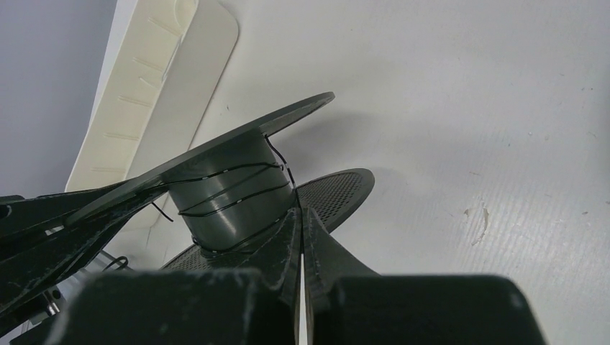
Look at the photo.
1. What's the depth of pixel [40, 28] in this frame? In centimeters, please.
In camera coordinates, pixel [40, 28] has a depth of 49.4 centimeters.
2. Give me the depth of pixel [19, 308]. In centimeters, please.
Pixel [19, 308] lies at roughly 16.4 centimeters from the camera.
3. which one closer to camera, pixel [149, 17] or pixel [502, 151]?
Of the two, pixel [149, 17] and pixel [502, 151], the one nearest the camera is pixel [502, 151].
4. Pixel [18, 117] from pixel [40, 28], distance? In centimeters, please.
The distance separating pixel [18, 117] and pixel [40, 28] is roughly 14.8 centimeters.
